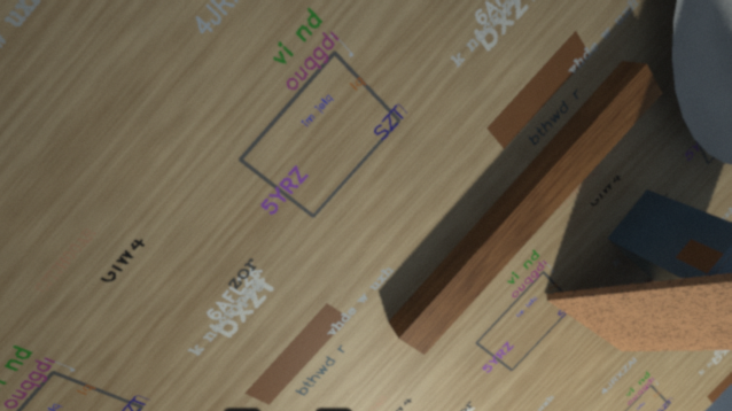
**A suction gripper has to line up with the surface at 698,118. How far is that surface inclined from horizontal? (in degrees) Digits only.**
18

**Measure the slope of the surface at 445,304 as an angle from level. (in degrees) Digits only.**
0

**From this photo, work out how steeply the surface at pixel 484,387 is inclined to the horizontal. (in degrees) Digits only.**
0

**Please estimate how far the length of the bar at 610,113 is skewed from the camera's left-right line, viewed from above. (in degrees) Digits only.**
46

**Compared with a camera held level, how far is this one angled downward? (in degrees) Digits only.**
60

